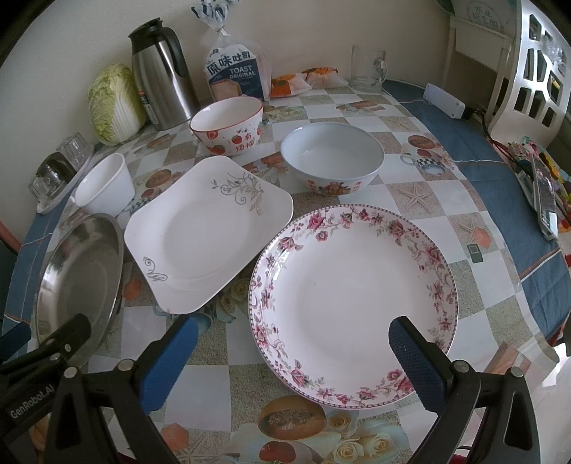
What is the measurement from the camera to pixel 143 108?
0.438 m

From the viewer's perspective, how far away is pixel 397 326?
0.088m

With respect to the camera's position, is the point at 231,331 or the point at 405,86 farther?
the point at 405,86

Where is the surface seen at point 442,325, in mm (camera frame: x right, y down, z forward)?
(136, 78, 152)

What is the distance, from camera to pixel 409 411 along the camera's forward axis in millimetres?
128

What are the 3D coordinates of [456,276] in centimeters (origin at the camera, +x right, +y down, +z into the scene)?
(18.2, 4.4, 19.2)

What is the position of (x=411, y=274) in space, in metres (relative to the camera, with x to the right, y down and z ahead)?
(0.122, 0.040, 0.195)

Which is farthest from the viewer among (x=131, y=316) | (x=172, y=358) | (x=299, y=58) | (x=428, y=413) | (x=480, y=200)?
(x=299, y=58)

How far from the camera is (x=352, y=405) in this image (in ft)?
0.407

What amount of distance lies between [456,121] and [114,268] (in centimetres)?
70.7

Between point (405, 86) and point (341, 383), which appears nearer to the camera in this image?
point (341, 383)

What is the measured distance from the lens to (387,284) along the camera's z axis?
196 mm

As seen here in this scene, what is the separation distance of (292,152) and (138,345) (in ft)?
0.912

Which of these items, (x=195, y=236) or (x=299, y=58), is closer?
(x=195, y=236)

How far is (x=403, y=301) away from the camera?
0.184 meters

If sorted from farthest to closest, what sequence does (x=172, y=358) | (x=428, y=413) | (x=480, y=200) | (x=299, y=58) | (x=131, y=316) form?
(x=299, y=58), (x=480, y=200), (x=131, y=316), (x=428, y=413), (x=172, y=358)

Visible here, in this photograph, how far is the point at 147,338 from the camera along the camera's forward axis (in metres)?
0.189

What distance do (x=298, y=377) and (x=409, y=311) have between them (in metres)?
0.114

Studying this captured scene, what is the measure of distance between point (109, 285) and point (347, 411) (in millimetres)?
305

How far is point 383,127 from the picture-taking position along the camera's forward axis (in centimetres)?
35.2

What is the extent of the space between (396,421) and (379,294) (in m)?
0.120

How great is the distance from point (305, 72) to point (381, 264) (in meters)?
0.520

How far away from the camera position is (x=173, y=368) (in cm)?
7.2
